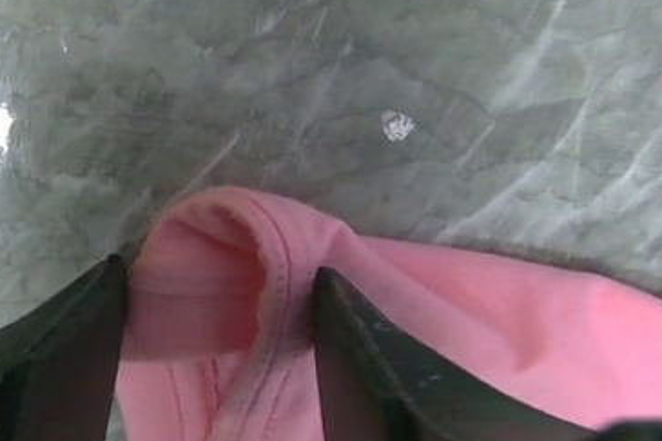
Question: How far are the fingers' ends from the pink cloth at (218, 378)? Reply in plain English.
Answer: Straight-line range from the fingertips to the pink cloth at (218, 378): 0.8 inches.

